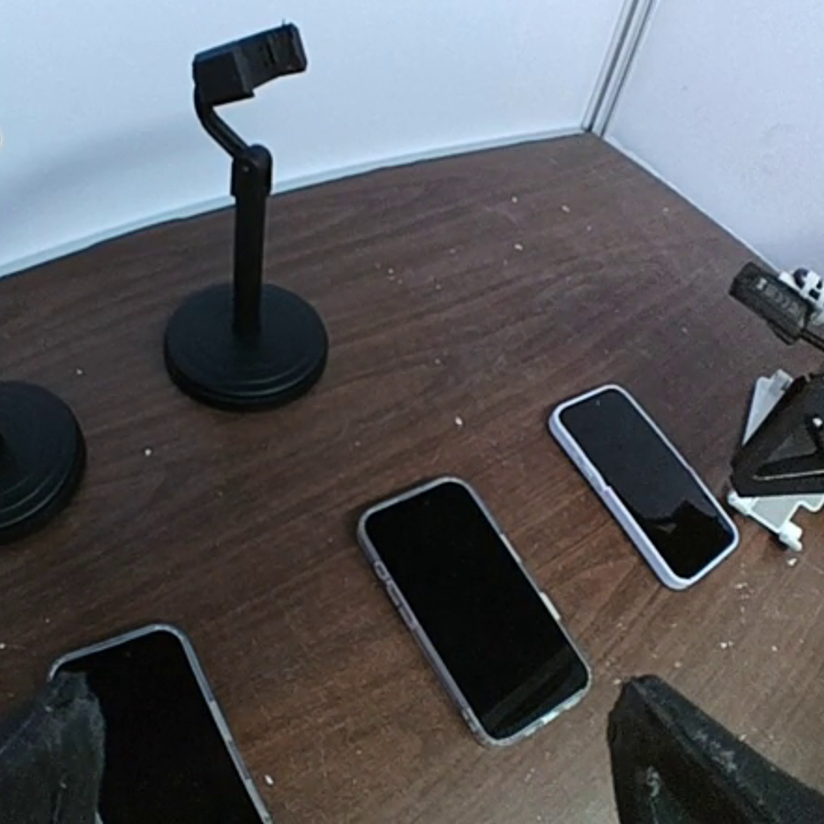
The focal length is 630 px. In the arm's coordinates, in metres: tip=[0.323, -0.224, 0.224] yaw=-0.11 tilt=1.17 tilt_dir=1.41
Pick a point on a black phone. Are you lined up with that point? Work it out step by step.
Black phone: at (174, 767)
Going straight down, the gripper lands at: (301, 811)
Offset right in the picture: about -0.059 m
Offset up in the picture: about 0.015 m
Picture right, in the arm's axes = (cos(yaw), sin(yaw)) = (cos(-0.11), sin(-0.11)) = (0.994, -0.110)
Picture up, in the arm's axes = (-sin(yaw), cos(yaw)) = (0.110, 0.994)
Move = offset right * picture right + offset up * picture up = -0.059 * (0.994, -0.110) + 0.015 * (0.110, 0.994) = (-0.057, 0.021) m
Target = tip + move = (0.323, -0.224) + (-0.057, 0.021) = (0.266, -0.203) m
Length of the move = sqrt((-0.057)^2 + 0.021^2) = 0.061 m
Lined up (within 0.02 m)? 0.061 >= 0.02, so no
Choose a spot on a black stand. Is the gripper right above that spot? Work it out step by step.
Black stand: at (245, 342)
Going straight down, the gripper lands at: (301, 811)
Offset right in the picture: about -0.054 m
Offset up in the picture: about 0.277 m
Picture right, in the arm's axes = (cos(yaw), sin(yaw)) = (cos(-0.11), sin(-0.11)) = (0.994, -0.110)
Picture up, in the arm's axes = (-sin(yaw), cos(yaw)) = (0.110, 0.994)
Move = offset right * picture right + offset up * picture up = -0.054 * (0.994, -0.110) + 0.277 * (0.110, 0.994) = (-0.023, 0.281) m
Target = tip + move = (0.323, -0.224) + (-0.023, 0.281) = (0.300, 0.057) m
Length of the move = sqrt((-0.023)^2 + 0.281^2) = 0.282 m
Lined up (within 0.02 m)? 0.282 >= 0.02, so no
